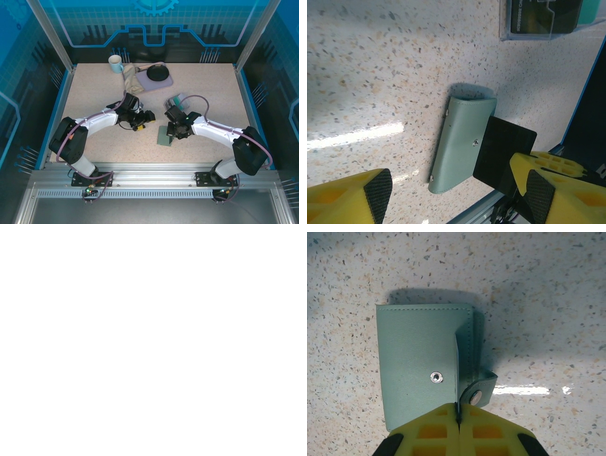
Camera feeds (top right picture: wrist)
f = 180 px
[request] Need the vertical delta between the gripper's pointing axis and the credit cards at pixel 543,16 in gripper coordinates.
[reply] Up by 7.6cm
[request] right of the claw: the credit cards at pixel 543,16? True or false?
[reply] True
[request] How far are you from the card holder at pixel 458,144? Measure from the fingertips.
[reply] Roughly 9.4cm
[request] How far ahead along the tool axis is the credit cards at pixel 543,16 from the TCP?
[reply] Roughly 12.1cm
